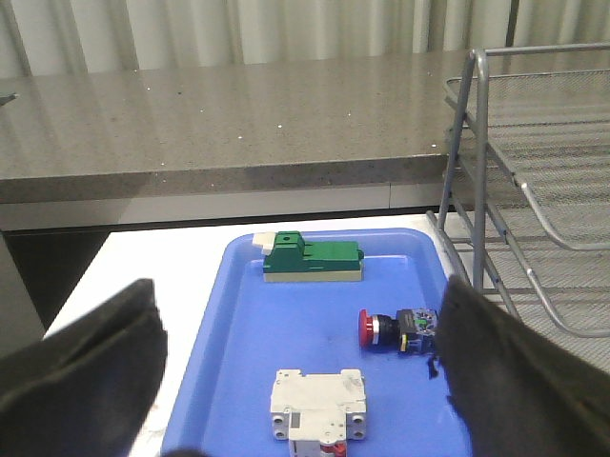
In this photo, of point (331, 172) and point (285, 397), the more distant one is point (331, 172).
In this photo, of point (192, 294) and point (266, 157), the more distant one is point (266, 157).
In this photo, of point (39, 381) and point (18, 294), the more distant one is point (18, 294).
